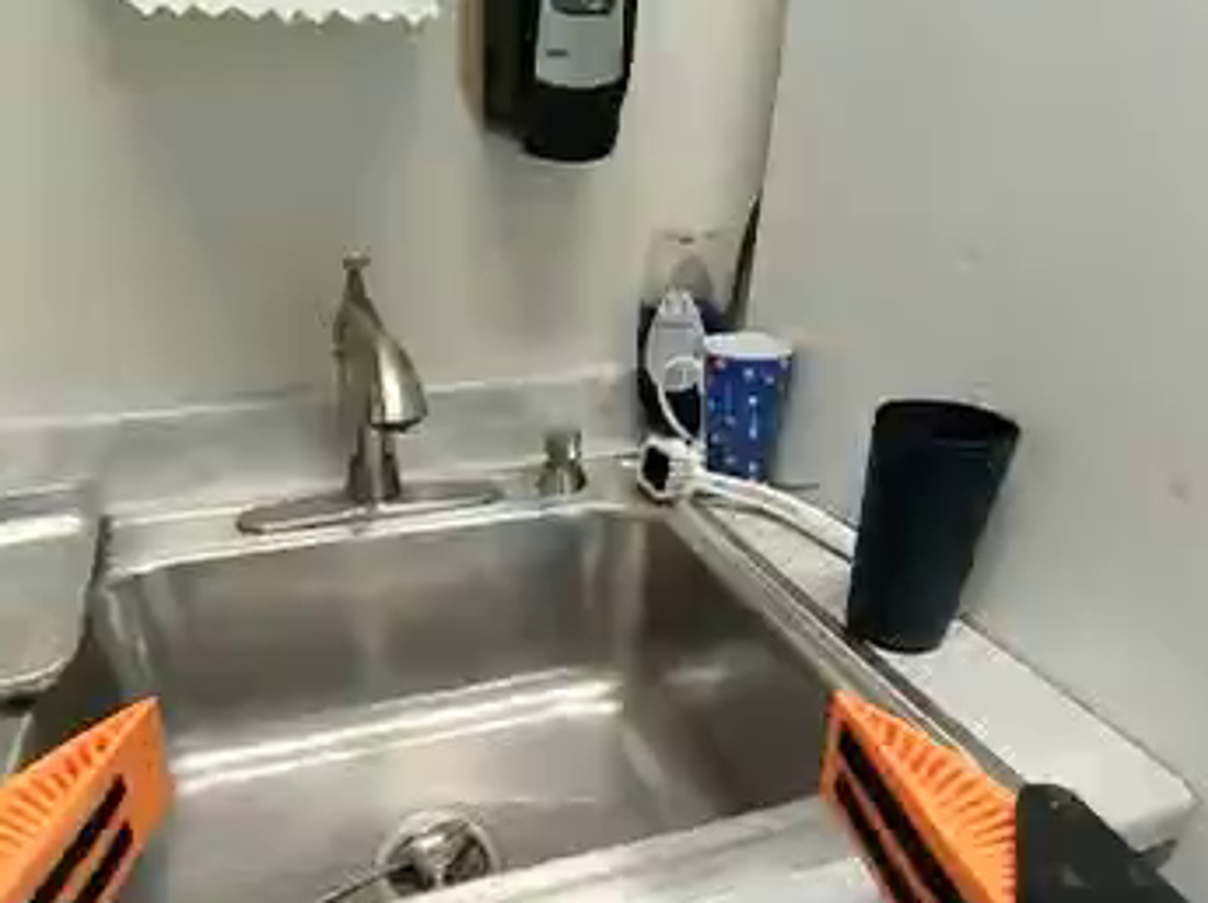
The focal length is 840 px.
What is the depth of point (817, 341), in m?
0.790
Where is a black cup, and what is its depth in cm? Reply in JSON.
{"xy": [940, 456], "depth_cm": 54.0}
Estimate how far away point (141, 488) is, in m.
0.836
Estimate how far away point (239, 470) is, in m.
0.858
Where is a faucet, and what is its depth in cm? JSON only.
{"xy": [379, 390], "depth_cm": 57.6}
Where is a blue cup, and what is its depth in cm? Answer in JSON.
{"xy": [747, 362], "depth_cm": 79.3}
